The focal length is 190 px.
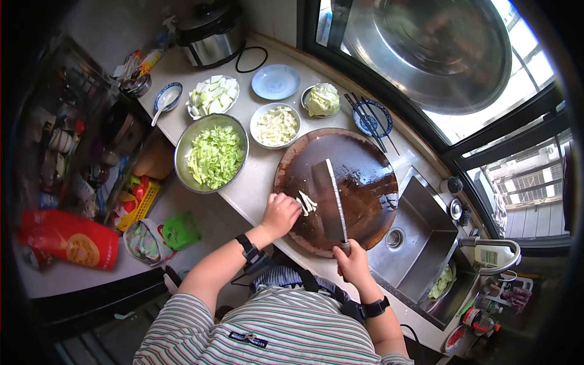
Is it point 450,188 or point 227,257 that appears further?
point 450,188

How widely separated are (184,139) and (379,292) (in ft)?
2.24

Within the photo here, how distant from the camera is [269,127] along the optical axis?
0.54 m

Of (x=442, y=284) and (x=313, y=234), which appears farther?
(x=442, y=284)

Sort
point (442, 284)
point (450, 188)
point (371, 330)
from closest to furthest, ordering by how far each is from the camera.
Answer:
point (371, 330)
point (450, 188)
point (442, 284)

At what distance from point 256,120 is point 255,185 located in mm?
204

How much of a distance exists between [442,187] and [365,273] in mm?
519

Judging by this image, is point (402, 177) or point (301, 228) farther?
point (402, 177)

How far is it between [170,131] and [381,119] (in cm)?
78.0

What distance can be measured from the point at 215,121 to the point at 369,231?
1.948 ft

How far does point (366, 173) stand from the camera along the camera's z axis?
52.7 centimetres

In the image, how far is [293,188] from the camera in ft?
1.71

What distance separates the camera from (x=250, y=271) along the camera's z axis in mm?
413

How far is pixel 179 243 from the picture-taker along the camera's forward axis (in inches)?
43.56

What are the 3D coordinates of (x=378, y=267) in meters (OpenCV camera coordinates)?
(0.370, 0.335, 0.688)

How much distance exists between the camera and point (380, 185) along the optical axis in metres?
0.53

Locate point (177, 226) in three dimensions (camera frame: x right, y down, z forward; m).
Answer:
(-0.811, 0.269, 1.130)

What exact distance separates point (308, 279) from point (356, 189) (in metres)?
0.28

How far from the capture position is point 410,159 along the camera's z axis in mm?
583

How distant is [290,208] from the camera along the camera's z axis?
17.46 inches

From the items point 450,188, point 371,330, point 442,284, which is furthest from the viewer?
point 442,284

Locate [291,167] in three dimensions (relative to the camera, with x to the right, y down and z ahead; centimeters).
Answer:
(0.0, -6.2, 52.9)

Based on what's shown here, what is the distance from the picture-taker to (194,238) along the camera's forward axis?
1263mm
